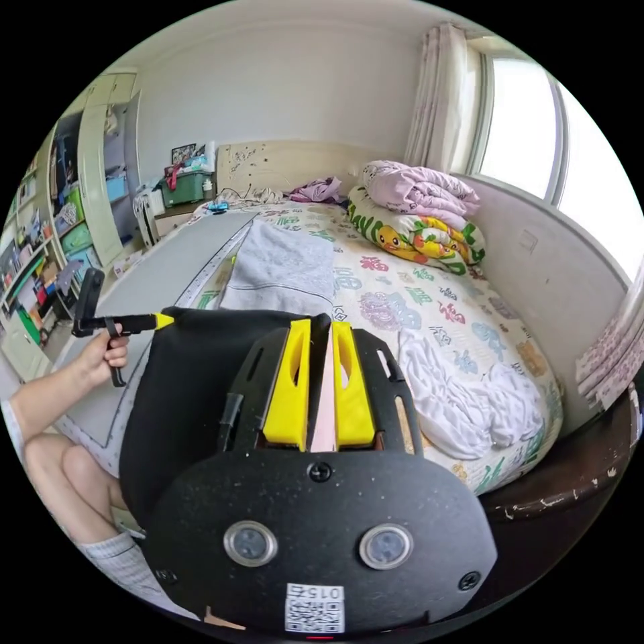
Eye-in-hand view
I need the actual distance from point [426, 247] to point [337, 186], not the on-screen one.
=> 117.3 centimeters
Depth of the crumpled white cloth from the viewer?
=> 32.4 centimeters
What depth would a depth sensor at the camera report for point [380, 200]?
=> 80.6 centimeters
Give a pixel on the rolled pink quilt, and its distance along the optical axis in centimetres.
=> [422, 188], 60.6 centimeters
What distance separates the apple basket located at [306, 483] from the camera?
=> not in this picture
